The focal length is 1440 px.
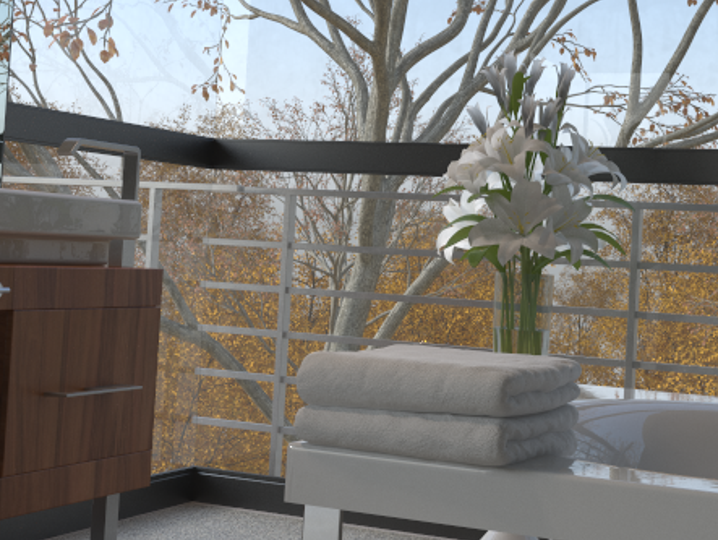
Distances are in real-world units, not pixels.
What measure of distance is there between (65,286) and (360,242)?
1456 centimetres

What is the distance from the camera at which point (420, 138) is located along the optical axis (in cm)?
1827

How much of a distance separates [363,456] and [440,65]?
447 centimetres

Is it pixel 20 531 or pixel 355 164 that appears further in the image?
pixel 355 164

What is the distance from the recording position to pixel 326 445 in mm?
2003

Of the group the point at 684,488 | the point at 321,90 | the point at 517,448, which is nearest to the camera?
the point at 684,488

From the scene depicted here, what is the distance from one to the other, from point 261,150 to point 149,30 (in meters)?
2.31

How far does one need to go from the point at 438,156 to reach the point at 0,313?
61.8 inches

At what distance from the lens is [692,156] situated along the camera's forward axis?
369 cm

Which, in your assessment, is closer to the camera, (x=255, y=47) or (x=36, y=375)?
(x=36, y=375)

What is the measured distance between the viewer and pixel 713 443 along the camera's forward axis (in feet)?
9.31

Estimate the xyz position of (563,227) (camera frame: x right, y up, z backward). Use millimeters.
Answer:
(476, 99, -3340)

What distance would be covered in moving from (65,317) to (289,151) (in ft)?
4.63

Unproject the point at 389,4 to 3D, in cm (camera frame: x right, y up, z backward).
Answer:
(37, 316, -1694)

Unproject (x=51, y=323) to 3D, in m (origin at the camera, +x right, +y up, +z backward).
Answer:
(-0.61, -0.10, -2.87)

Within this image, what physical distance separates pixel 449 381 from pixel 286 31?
506 cm

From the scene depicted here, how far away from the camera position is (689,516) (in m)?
1.78

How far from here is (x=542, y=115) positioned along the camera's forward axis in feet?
11.0

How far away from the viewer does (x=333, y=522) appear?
78.5 inches

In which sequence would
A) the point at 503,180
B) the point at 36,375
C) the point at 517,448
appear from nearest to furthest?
the point at 517,448, the point at 36,375, the point at 503,180

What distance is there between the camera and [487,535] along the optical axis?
3.41 m

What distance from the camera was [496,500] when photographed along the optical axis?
1.89 m

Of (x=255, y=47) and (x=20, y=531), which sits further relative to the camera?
(x=255, y=47)
